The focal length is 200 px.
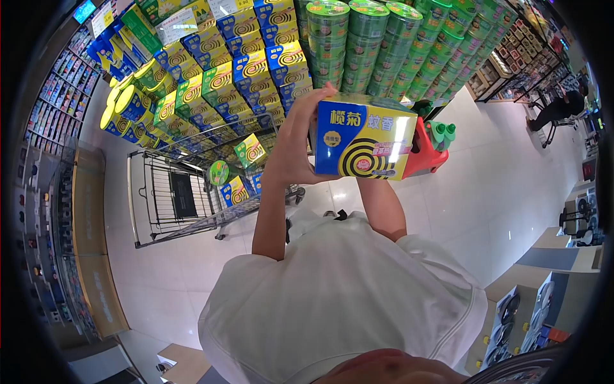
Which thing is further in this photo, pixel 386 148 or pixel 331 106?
pixel 386 148

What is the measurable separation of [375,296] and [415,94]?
1.096m

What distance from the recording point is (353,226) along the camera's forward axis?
0.464 metres

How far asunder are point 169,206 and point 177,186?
13.0cm

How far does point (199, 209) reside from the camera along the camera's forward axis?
100.3 centimetres

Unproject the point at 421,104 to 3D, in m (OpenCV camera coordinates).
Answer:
(0.831, -0.596, 1.235)

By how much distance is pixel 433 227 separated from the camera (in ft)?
4.689

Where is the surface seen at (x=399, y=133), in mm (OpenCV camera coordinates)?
(118, -68, 240)

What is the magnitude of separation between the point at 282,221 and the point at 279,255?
86 mm

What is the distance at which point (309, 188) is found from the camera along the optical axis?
1585mm

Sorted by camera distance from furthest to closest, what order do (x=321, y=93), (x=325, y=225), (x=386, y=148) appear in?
(x=325, y=225) > (x=386, y=148) > (x=321, y=93)

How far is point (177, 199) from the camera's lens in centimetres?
87.3

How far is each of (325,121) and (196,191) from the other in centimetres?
106.6

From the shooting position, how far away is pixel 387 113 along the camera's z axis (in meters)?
0.228

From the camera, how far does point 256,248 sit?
39.3 cm

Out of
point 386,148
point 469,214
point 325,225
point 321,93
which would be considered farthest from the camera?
point 469,214

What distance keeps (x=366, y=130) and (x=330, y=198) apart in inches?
52.49

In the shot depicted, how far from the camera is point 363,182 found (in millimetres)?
417

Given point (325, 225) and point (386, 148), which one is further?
point (325, 225)

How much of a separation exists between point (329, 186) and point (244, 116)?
932 mm

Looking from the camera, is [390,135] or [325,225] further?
[325,225]

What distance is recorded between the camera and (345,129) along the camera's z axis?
245 mm

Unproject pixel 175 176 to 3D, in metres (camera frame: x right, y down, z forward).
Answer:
(-0.758, -0.043, 0.910)
